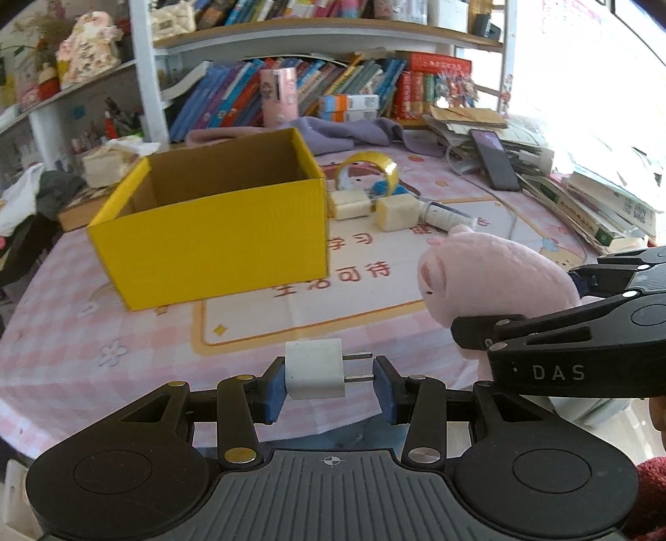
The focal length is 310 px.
### How far into the scene is the white charger plug at x=316, y=370, counting from the camera? Spell it out.
one hundred thirty-two millimetres

### what depth is the open yellow cardboard box at x=215, y=233 at
Spell it out.
two hundred seventy-one millimetres

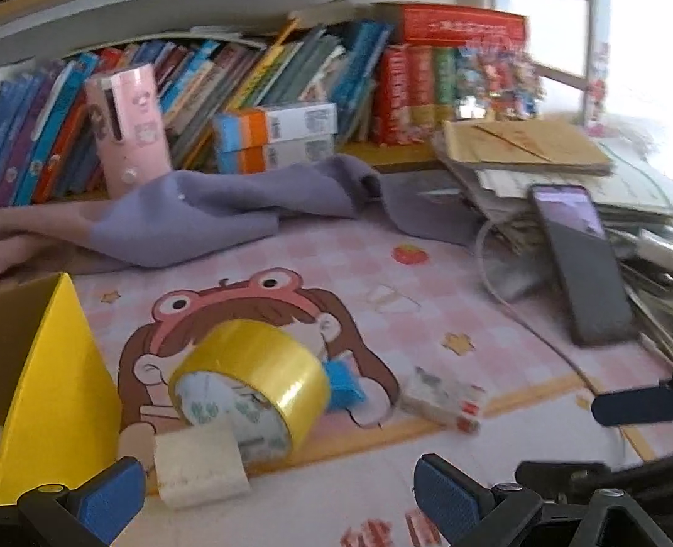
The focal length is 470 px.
### How far into the scene is the yellow tape roll at x=255, y=385, counting from the camera? Spell it out.
two hundred twenty millimetres

### what depth is point x=0, y=261 at
Spell it out.
four hundred seven millimetres

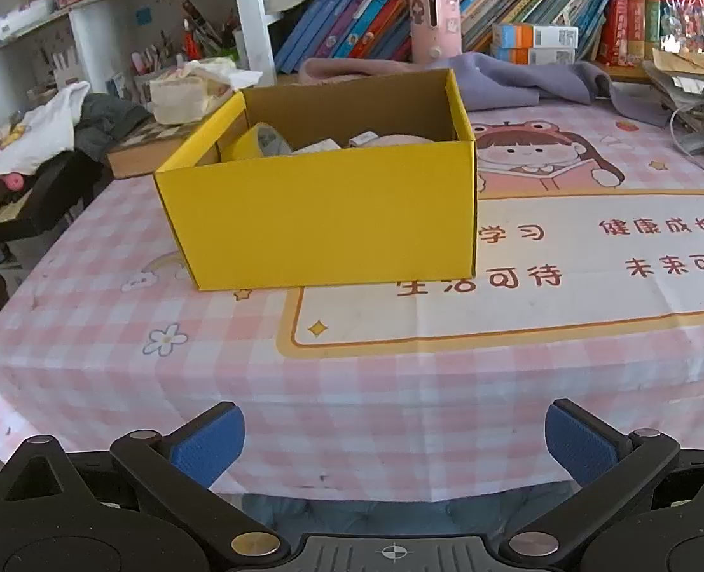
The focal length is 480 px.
### How far into the scene is the pink checked tablecloth at x=458, y=360, counting from the camera? Spell it out.
three hundred three millimetres

### what depth is the chair at x=55, y=189 at
Spell it out.
six hundred fifty-eight millimetres

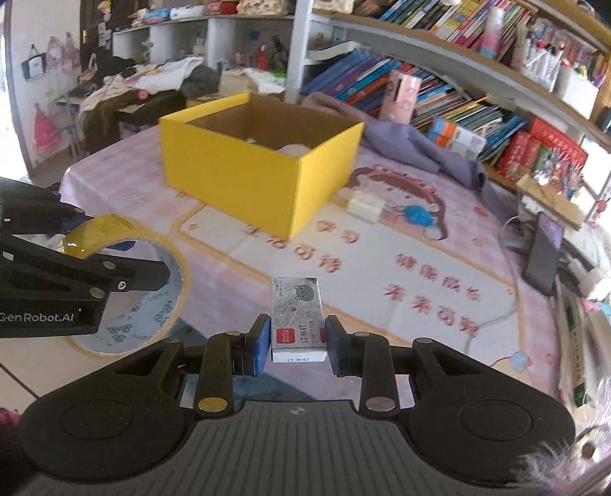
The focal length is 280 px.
### How far into the scene is the staple box at x=297, y=317, counting from the camera? Spell it out.
one hundred thirty-nine millimetres

### what depth is point x=505, y=231 at
Spell it out.
four hundred seventy-four millimetres

